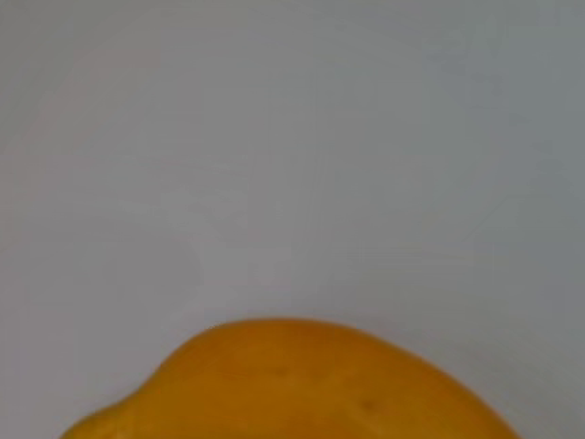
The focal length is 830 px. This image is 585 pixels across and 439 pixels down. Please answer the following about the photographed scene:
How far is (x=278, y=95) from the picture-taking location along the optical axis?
32.3 cm

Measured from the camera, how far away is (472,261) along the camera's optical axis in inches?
10.39

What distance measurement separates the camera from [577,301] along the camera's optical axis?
25.1 cm

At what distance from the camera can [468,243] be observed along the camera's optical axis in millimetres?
269

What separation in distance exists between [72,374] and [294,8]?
0.188 metres

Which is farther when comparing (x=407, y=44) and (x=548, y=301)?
(x=407, y=44)

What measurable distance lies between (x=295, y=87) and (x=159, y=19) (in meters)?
0.081

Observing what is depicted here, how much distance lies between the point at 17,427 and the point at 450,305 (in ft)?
0.437

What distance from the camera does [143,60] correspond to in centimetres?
34.5

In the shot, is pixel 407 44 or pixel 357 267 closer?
pixel 357 267

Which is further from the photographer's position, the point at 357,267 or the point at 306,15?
the point at 306,15

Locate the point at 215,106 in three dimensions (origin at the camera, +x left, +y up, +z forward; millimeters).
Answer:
(30, 44, 322)

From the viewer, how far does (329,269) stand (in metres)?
0.268

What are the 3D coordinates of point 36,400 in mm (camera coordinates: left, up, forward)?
(76, -54, 249)

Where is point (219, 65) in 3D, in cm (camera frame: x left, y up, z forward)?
(3.0, 6.3, 34.3)

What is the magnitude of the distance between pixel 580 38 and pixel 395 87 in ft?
0.253

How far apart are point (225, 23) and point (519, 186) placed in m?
0.152

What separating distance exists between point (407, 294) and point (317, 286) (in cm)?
2.9

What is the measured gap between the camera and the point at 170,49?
35.4 centimetres

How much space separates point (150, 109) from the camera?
0.325 metres

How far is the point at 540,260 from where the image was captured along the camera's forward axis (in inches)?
10.31
